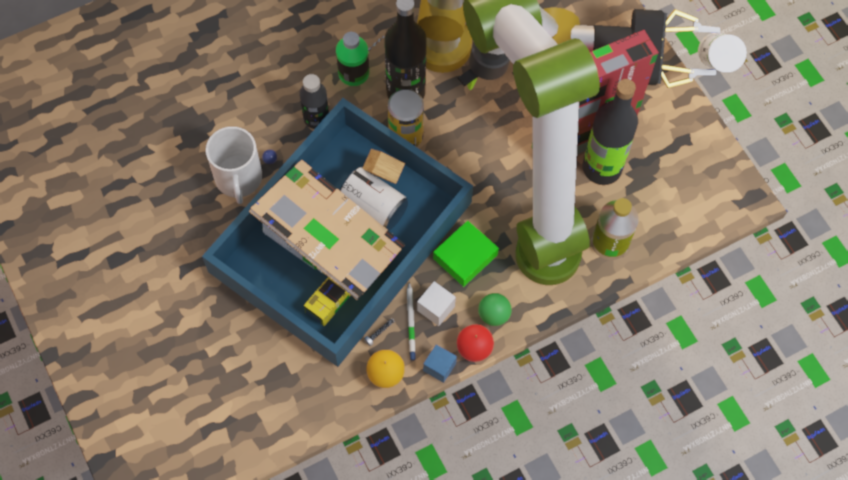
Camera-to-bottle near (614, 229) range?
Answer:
The depth is 2.29 m.
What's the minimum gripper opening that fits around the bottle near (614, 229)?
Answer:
I'd say 0.06 m.
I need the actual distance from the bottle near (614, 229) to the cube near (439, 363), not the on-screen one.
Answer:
Estimated: 0.38 m.
